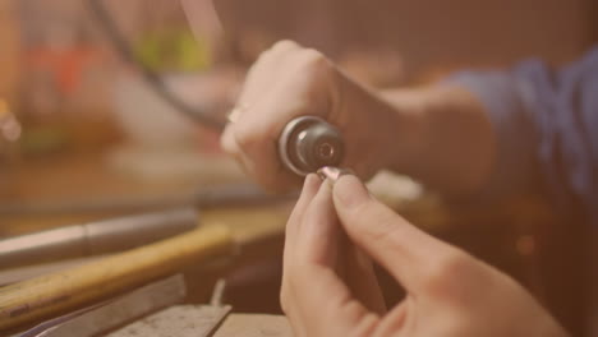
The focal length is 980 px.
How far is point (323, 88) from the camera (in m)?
0.467
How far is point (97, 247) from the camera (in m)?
0.444
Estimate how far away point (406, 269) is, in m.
0.319
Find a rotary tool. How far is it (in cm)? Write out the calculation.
Location: (309, 144)
Edge pixels: (279, 147), (343, 143)
Size in the image = √((343 - 279)² + (147 - 143)²) = 64 px
Physical size ≈ 2.7 cm
Distance = focal length · physical size / size in the image = 980 · 2.7 / 64 = 41.3 cm
